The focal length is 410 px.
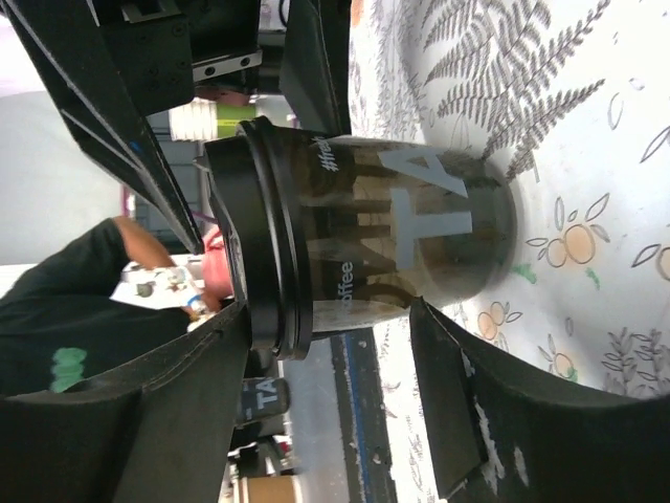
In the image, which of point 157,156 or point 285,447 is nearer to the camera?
point 157,156

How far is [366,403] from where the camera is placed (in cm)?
34.7

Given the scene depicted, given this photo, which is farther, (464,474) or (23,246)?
(23,246)

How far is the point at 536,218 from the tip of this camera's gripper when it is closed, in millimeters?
82

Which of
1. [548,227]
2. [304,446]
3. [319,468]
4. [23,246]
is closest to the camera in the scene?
[548,227]

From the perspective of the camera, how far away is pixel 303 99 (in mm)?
206

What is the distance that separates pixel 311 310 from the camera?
0.120 metres

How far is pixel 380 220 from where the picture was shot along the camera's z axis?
0.419 ft

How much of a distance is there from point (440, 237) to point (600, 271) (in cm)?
5.0

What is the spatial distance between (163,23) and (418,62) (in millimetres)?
130

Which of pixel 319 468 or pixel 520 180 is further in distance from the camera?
pixel 319 468

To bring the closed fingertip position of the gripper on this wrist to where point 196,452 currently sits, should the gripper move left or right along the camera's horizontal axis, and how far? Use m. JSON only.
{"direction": "left", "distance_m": 0.029}

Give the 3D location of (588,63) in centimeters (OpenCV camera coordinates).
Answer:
(7.8, -6.0, 12.6)

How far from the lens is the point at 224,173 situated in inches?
4.66

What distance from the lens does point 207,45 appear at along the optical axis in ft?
0.669

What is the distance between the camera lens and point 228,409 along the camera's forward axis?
4.45 inches

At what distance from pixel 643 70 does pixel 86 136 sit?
0.689 ft

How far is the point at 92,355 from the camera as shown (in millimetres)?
949

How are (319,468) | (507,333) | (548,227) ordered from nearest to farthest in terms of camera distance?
(548,227) → (507,333) → (319,468)

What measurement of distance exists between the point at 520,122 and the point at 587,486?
0.137 m

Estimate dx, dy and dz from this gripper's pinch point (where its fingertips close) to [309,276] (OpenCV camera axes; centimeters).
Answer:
(-0.6, -1.3, -3.3)

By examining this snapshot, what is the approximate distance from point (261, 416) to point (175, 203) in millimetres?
628

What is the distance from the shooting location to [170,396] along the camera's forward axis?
74mm

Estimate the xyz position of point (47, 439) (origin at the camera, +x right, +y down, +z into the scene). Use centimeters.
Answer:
(-3.4, 2.1, 4.8)

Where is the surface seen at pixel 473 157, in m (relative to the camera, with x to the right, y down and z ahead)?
(0.057, -0.041, 0.169)

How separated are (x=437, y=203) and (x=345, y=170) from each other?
3.4 centimetres

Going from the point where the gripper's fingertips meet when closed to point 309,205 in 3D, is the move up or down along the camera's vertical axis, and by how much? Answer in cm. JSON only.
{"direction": "up", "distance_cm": 3.4}
